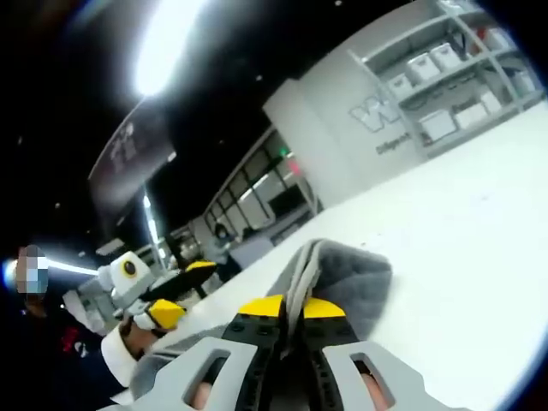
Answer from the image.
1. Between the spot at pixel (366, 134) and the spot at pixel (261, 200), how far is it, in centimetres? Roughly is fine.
298cm or so.
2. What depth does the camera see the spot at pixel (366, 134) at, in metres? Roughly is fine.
Looks like 2.16m.
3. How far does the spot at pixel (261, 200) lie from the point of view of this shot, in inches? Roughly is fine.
It's 176in away.
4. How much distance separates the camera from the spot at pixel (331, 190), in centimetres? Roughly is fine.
About 262cm from the camera.
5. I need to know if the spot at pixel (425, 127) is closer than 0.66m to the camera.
no
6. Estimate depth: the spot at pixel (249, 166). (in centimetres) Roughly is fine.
Roughly 430cm from the viewpoint.
